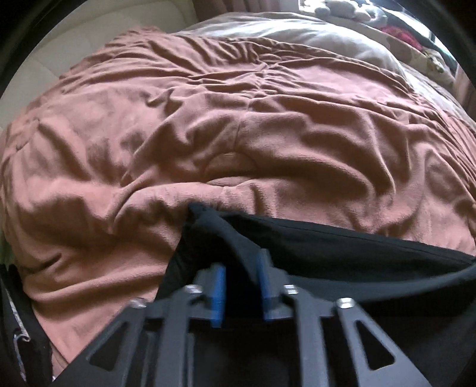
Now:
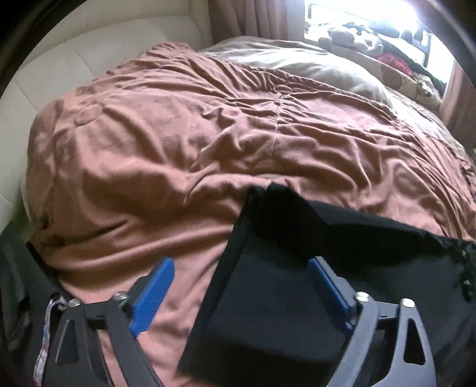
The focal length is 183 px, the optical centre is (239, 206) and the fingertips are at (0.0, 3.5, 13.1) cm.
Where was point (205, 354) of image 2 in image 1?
out of view
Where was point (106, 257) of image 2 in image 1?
[51, 292]
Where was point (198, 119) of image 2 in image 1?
[140, 110]
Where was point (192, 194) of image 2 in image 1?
[117, 219]
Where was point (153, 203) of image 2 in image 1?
[81, 232]
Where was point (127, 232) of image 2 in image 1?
[65, 266]
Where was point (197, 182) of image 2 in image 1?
[123, 202]
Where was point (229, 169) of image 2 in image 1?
[172, 174]
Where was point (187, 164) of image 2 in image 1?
[117, 175]
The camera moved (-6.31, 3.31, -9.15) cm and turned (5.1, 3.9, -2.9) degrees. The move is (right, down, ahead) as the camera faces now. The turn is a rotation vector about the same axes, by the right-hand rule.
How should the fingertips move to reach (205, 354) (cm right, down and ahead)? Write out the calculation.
Match in image 1: out of view, so can't triangulate
Depth by eye ≈ 12.9 cm
Right of the camera ≈ -3.2 cm
Down from the camera ≈ 14.1 cm
Offset = (right, down, depth) − fingertips = (-3.2, 14.1, 12.9) − (0.0, 3.5, 13.1) = (-3.2, 10.6, -0.2) cm
Between the fingers? no
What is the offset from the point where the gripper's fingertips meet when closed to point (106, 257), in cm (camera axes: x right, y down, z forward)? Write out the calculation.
Match in image 1: (51, 292)
Lens distortion: too large to triangulate
Depth by eye ≈ 17.2 cm
Right of the camera ≈ -16.2 cm
Down from the camera ≈ 6.2 cm
Offset = (right, down, depth) − fingertips = (-16.2, 6.2, 17.2) − (0.0, 3.5, 13.1) = (-16.2, 2.7, 4.1) cm
Between the fingers? no
